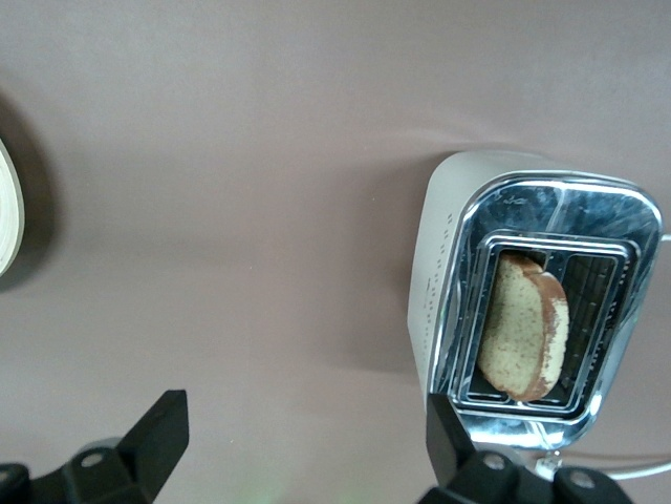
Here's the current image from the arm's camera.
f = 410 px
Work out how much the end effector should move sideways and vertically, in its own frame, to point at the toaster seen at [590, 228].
19.5 cm right, 6.3 cm up
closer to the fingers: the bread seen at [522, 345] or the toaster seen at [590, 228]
bread
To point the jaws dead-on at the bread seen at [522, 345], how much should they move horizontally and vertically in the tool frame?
14.7 cm right, 2.3 cm down
